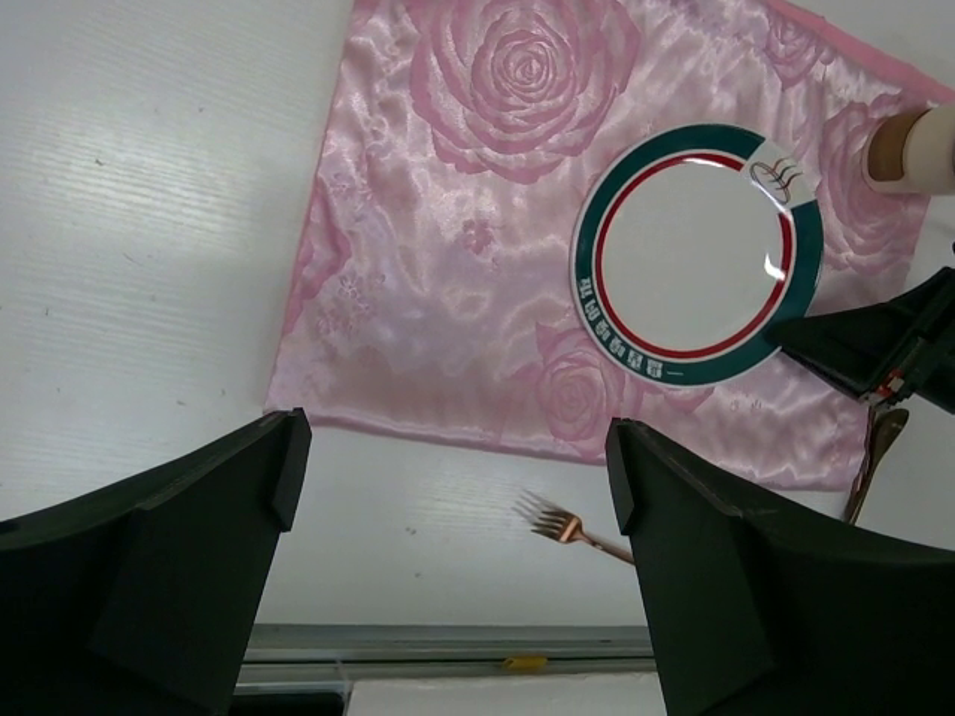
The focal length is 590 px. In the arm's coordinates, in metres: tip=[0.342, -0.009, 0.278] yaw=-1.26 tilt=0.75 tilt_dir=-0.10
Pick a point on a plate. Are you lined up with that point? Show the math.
Plate: at (697, 249)
Where the gripper would land if lowered straight down: (335, 314)
Error right in the picture ≈ 0.285 m
Error up in the picture ≈ 0.042 m
Picture right, in the arm's axes = (cos(yaw), sin(yaw)) = (cos(-1.26), sin(-1.26)) = (0.306, -0.952)
Picture up, in the arm's axes = (-sin(yaw), cos(yaw)) = (0.952, 0.306)
Move = error right × picture right + error up × picture up = 0.285 × (0.306, -0.952) + 0.042 × (0.952, 0.306) = (0.127, -0.258) m
Goal = tip + move = (0.342, -0.009) + (0.127, -0.258) = (0.469, -0.267) m
Distance to move = √(0.127² + (-0.258)²) = 0.288 m
Lined up (within 0.02 m)? 0.288 ≥ 0.02, so no
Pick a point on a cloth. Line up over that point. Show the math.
Cloth: at (482, 112)
Where the gripper would land if lowered straight down: (335, 314)
Error right in the picture ≈ 0.100 m
Error up in the picture ≈ 0.132 m
Picture right, in the arm's axes = (cos(yaw), sin(yaw)) = (cos(-1.26), sin(-1.26)) = (0.306, -0.952)
Picture up, in the arm's axes = (-sin(yaw), cos(yaw)) = (0.952, 0.306)
Move = error right × picture right + error up × picture up = 0.100 × (0.306, -0.952) + 0.132 × (0.952, 0.306) = (0.156, -0.055) m
Goal = tip + move = (0.342, -0.009) + (0.156, -0.055) = (0.498, -0.064) m
Distance to move = √(0.156² + (-0.055)²) = 0.165 m
Lined up already (within 0.02 m)? 0.165 ≥ 0.02, so no
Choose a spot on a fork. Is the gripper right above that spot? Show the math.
Fork: at (552, 521)
Where the gripper would land if lowered straight down: (335, 314)
Error right in the picture ≈ 0.172 m
Error up in the picture ≈ -0.182 m
Picture right, in the arm's axes = (cos(yaw), sin(yaw)) = (cos(-1.26), sin(-1.26)) = (0.306, -0.952)
Picture up, in the arm's axes = (-sin(yaw), cos(yaw)) = (0.952, 0.306)
Move = error right × picture right + error up × picture up = 0.172 × (0.306, -0.952) + (-0.182) × (0.952, 0.306) = (-0.121, -0.219) m
Goal = tip + move = (0.342, -0.009) + (-0.121, -0.219) = (0.221, -0.228) m
Distance to move = √((-0.121)² + (-0.219)²) = 0.250 m
Lined up (within 0.02 m)? 0.250 ≥ 0.02, so no
